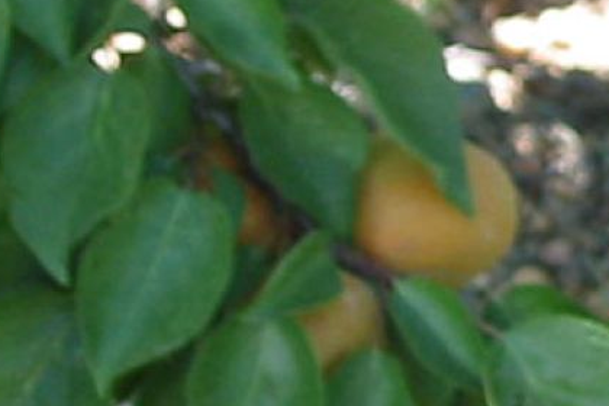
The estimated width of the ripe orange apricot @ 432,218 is 42 millimetres.
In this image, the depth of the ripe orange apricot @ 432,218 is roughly 892 millimetres.
